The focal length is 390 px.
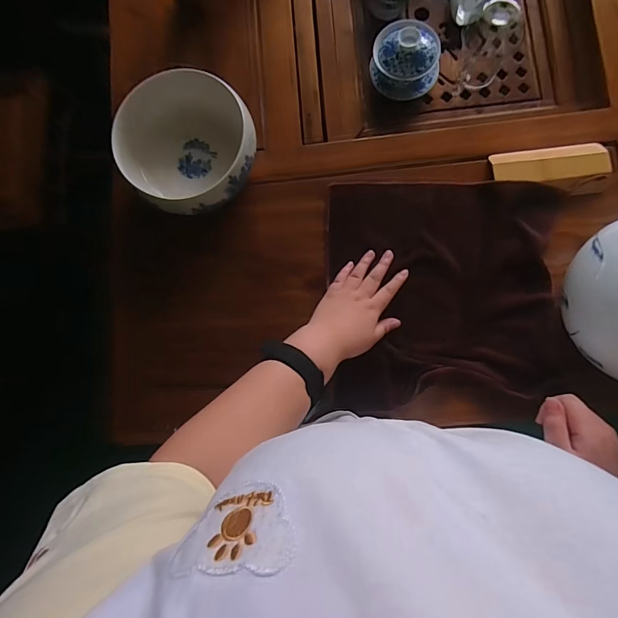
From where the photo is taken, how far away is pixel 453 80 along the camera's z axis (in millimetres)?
609

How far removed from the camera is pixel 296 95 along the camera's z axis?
0.59 m

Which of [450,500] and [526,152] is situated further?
[526,152]

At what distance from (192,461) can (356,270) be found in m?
0.32

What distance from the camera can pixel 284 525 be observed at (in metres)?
0.16

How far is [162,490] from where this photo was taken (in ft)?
0.90

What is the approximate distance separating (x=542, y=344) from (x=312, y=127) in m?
0.45

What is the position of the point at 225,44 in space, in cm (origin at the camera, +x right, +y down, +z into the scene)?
(-13.0, -41.1, 59.8)

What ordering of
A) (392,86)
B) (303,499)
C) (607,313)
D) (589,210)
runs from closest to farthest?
(303,499)
(607,313)
(589,210)
(392,86)

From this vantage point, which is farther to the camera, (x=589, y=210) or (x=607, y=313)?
(x=589, y=210)

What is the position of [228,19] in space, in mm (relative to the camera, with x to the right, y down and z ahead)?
(-126, -455, 607)

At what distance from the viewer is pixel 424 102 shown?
0.61 metres

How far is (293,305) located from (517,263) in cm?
30.6

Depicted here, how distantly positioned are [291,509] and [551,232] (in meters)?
0.52

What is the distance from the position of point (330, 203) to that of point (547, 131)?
31.8 centimetres

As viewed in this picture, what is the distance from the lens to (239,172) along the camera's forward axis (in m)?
0.51

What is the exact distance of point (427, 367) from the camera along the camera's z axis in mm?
500

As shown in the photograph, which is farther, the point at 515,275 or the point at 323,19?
the point at 323,19

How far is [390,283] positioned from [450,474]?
0.35 m

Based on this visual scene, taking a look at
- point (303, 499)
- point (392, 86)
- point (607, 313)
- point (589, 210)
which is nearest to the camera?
point (303, 499)

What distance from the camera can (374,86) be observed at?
604 mm

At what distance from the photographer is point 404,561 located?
0.476 feet

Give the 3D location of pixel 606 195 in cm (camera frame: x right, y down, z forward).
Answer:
(39.7, -15.1, 51.4)
